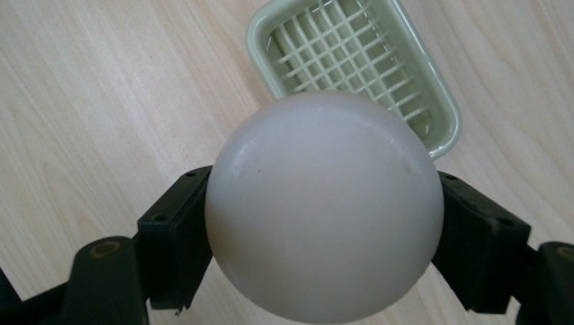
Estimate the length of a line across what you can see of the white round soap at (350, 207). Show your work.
Real span ≈ 6.2 cm
Opposite edges: (206, 207), (442, 207)
Span in the image = 442 − 206 = 236 px
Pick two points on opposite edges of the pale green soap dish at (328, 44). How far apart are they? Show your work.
Real span ≈ 11.4 cm
Opposite edges: (254, 17), (447, 91)
Span in the image = √((447 − 254)² + (91 − 17)²) = 207 px
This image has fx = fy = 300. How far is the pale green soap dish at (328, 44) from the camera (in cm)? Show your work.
Distance = focal length × real span ÷ span in the image = 300 × 11.4 ÷ 207 = 16.5 cm
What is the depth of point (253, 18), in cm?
15.9
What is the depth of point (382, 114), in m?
0.07
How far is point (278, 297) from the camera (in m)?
0.08
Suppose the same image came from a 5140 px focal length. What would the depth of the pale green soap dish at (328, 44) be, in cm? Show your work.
Distance = focal length × real span ÷ span in the image = 5140 × 11.4 ÷ 207 = 283.1 cm
